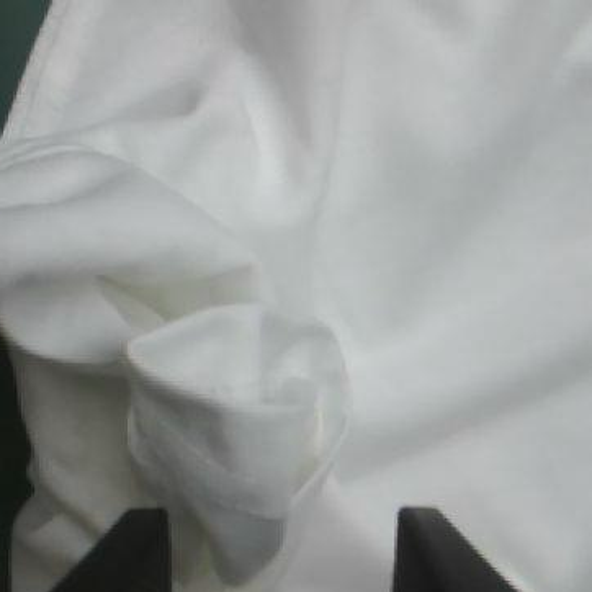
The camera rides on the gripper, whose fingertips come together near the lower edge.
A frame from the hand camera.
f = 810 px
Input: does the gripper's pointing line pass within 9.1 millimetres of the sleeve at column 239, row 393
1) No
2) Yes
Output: 1)
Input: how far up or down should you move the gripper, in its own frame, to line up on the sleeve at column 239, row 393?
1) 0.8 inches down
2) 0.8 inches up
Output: 2)
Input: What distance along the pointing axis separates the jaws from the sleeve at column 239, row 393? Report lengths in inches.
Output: 0.7 inches
